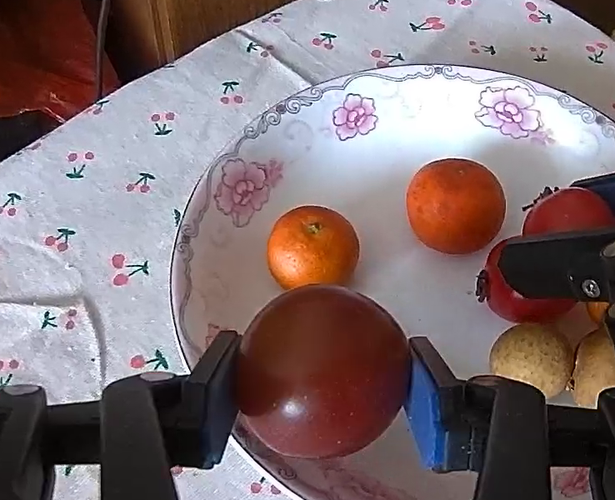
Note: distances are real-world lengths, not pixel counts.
The segment joining the spot at (324, 232) and the spot at (147, 57) has a length of 21 centimeters.
The spot at (129, 157) sits 25 centimeters from the camera.
Along the camera's viewing axis, the spot at (402, 458) is 18 centimeters out.
The Euclidean distance from the spot at (402, 458) to the spot at (14, 321) measures 14 centimeters.
